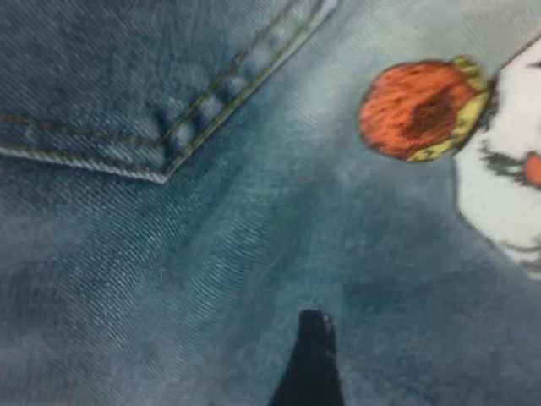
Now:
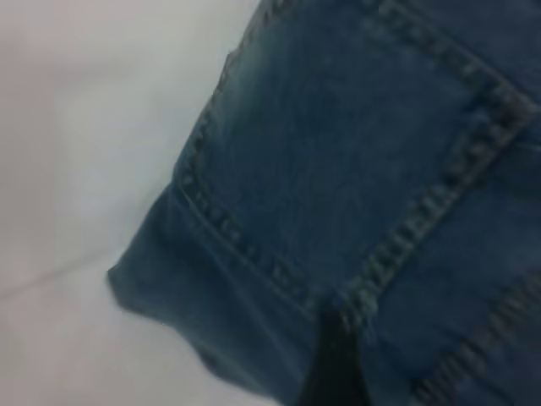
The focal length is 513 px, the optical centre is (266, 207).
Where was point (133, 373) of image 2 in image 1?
out of view
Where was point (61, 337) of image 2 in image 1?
out of view
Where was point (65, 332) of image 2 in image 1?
out of view
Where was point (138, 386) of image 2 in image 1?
out of view
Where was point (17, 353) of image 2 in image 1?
out of view
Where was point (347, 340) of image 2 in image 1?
on the gripper
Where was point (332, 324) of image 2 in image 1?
on the gripper
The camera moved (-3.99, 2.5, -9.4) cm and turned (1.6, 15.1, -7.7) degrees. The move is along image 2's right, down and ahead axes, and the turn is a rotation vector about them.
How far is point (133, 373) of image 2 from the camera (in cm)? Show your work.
Same point in image 1: out of view, so can't triangulate
Depth ≈ 30.2 cm
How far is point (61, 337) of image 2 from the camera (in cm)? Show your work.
Same point in image 1: out of view, so can't triangulate
Depth ≈ 32.0 cm
